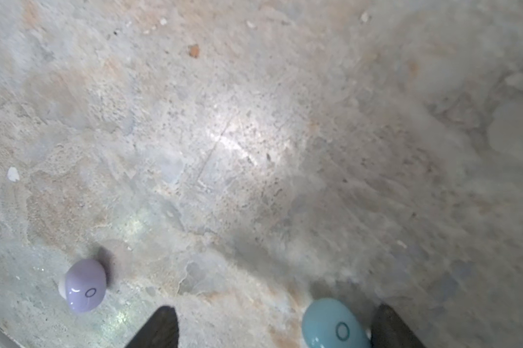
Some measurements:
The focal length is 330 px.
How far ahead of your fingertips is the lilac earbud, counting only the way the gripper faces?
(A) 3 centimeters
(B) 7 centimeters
A
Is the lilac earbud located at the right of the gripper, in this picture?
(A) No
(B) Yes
A
